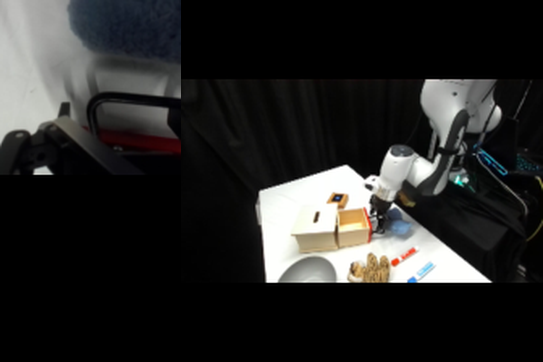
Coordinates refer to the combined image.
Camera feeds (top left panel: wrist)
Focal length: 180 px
The point at (99,84) sits 17 cm from the camera.
The depth of the point at (50,6) is 13 cm.
The estimated distance from the point at (29,70) to the point at (161,140) is 14 cm.
The point at (161,140) has a depth from the camera of 18 cm.
Ranking the point at (29,70) and the point at (31,164) by depth, the farther comes out as the point at (29,70).
The range from the camera to the point at (40,104) is 18 cm.
